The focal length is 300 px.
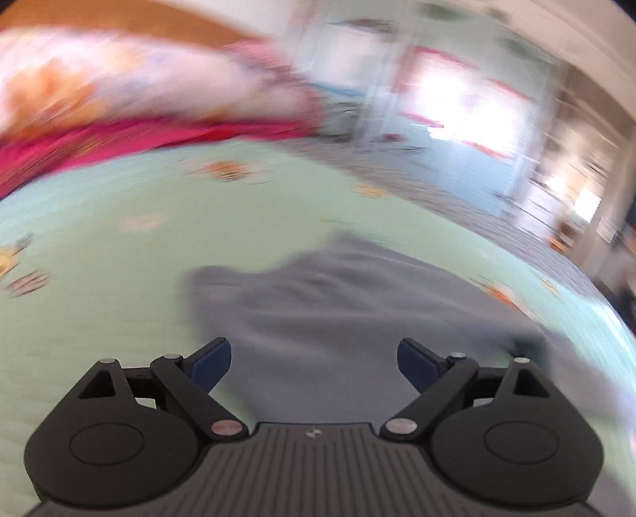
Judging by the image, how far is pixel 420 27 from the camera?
5.051 ft

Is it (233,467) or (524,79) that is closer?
(233,467)

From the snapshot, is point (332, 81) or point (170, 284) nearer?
point (170, 284)

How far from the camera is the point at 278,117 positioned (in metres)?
1.018

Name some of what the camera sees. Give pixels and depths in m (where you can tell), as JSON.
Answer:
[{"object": "grey-blue sweater", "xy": [337, 310]}, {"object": "green bed", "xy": [111, 286], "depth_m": 0.186}, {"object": "wooden headboard", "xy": [119, 16]}]

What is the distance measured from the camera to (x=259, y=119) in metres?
0.922

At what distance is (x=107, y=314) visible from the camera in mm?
164

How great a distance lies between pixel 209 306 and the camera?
206 millimetres

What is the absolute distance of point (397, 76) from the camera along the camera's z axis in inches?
70.44

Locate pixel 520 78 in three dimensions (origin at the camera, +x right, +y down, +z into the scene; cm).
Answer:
(155.9, -143.9, 144.9)

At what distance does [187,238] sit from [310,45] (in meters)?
2.372

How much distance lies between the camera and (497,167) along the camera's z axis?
1825 mm

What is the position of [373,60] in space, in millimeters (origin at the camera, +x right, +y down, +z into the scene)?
(453, -1577, 1783)

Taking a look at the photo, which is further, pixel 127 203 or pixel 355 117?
pixel 355 117

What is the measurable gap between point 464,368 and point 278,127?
115.8 cm

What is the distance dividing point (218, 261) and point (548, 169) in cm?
254.7

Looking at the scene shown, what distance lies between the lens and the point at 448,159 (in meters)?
1.931

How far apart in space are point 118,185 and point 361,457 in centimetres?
42.1
